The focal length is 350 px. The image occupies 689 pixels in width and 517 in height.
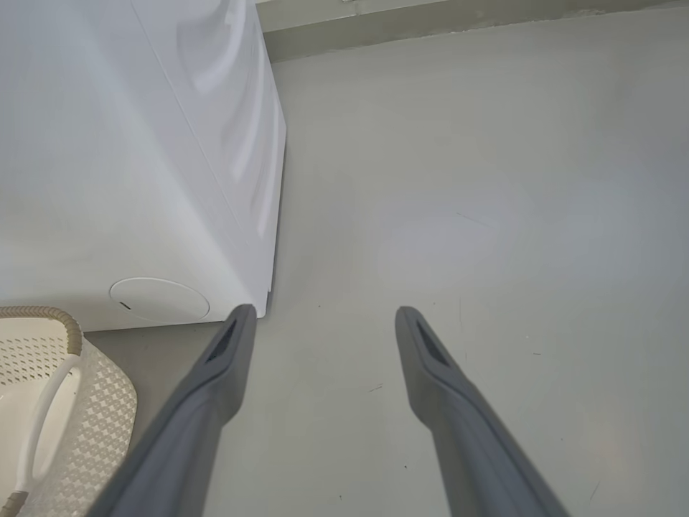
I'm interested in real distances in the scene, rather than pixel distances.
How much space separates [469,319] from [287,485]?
9.89 inches

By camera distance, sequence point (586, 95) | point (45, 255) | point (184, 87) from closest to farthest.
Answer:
1. point (184, 87)
2. point (45, 255)
3. point (586, 95)

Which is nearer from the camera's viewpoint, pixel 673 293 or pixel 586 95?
pixel 673 293

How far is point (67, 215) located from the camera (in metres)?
0.255

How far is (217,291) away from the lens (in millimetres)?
358

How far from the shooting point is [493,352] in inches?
14.72

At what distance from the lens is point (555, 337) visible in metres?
0.375

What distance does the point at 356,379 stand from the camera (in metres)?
0.374

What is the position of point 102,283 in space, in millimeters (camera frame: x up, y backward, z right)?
(-25, -334, -244)

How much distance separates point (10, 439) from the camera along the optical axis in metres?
0.381

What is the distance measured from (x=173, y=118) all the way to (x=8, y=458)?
18.00 inches

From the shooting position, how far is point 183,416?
0.062m

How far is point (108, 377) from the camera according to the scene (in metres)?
0.320

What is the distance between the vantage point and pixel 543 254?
43.1cm

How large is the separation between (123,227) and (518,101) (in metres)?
0.625

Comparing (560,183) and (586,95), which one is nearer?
(560,183)

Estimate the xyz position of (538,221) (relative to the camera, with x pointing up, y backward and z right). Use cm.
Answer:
(4.7, -45.9, 24.4)

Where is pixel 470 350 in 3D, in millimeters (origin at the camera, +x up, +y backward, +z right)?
(-96, -377, 131)

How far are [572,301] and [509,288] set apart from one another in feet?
0.205

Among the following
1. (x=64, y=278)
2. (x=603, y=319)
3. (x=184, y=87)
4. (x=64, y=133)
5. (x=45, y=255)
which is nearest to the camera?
(x=64, y=133)

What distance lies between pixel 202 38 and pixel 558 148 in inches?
19.48

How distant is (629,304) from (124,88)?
48.9 centimetres

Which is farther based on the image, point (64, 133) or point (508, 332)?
point (508, 332)
